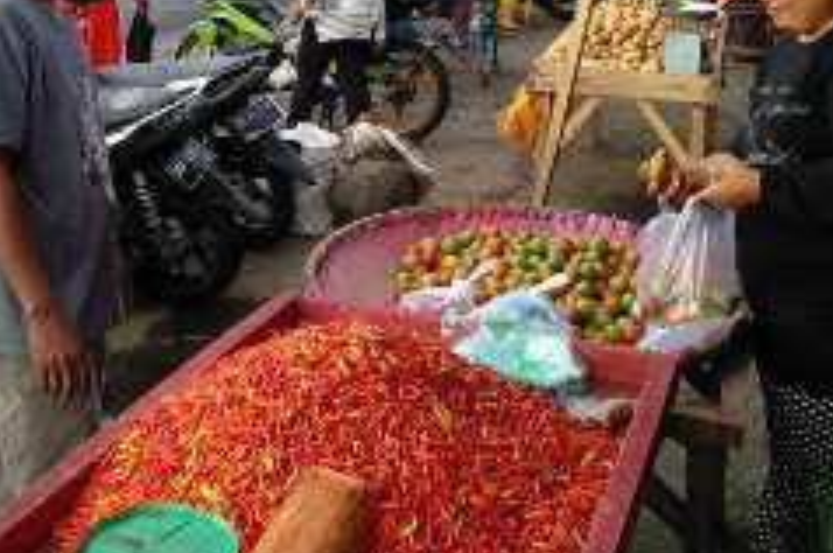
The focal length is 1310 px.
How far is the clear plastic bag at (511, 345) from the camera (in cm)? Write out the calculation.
Endpoints: (452, 347), (575, 346)
Real span ≈ 25.1 cm
Span in the image = √((575 − 452)² + (347 − 346)²) = 123 px
Depth = focal length × real span ÷ span in the image = 1310 × 25.1 ÷ 123 = 267.3 cm
